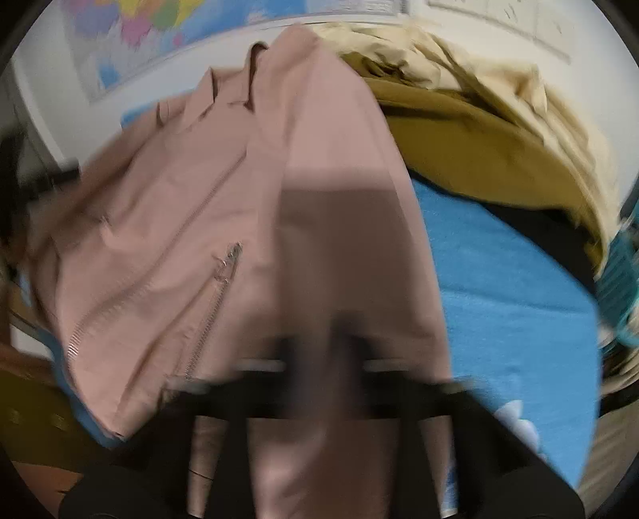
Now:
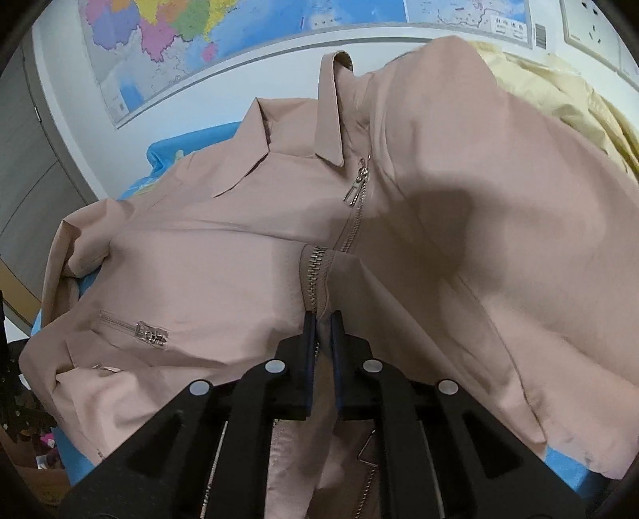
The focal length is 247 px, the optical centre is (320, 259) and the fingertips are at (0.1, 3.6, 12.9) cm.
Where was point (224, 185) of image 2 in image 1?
[186, 123]
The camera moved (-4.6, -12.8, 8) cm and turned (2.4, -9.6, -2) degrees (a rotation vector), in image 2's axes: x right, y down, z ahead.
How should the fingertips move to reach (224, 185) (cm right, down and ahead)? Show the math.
Same point in image 1: (186, 123)
Lens distortion: too large to triangulate
Estimated depth ~ 24.7 cm
Right of the camera ~ -10.6 cm
Down from the camera ~ -8.1 cm
Offset = (right, down, depth) - fingertips = (-10.6, -8.1, 24.7) - (0.1, 3.6, 12.9) = (-10.7, -11.7, 11.8) cm
Between the fingers? no
